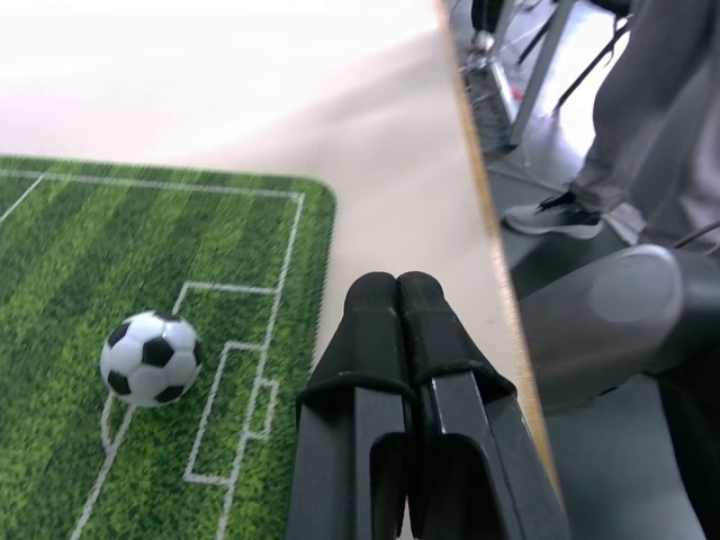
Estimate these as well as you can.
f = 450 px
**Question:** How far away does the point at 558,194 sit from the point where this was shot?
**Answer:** Seen from the camera, the point at 558,194 lies at a depth of 1261mm.

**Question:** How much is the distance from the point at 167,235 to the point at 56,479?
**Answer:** The point at 167,235 and the point at 56,479 sit about 85mm from each other.

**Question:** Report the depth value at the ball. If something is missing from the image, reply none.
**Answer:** The ball sits 112mm from the camera.

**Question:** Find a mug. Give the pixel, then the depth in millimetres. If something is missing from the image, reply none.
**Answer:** none

